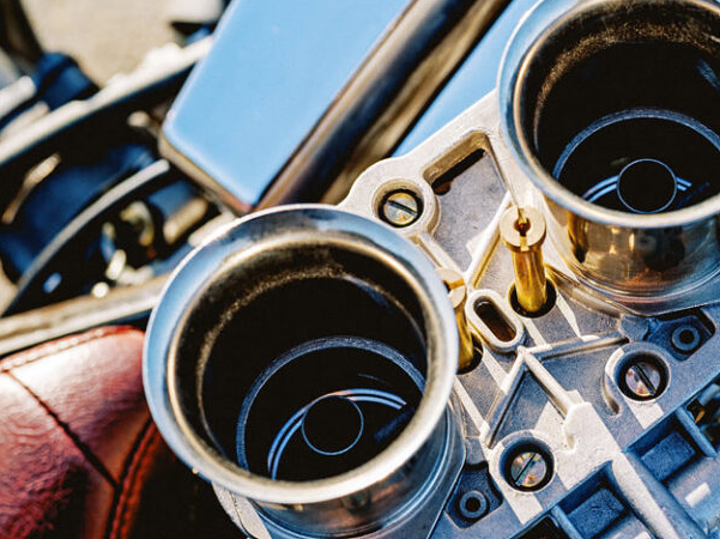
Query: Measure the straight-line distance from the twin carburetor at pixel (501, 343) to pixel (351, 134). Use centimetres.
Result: 10.3 centimetres
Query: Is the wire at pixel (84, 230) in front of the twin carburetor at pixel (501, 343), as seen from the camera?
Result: no
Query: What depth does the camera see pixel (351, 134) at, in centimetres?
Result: 38.2 centimetres
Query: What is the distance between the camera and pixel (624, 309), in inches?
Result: 12.1 inches
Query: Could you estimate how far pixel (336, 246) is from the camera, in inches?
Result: 10.9 inches
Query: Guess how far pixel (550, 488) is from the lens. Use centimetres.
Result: 29.6 centimetres
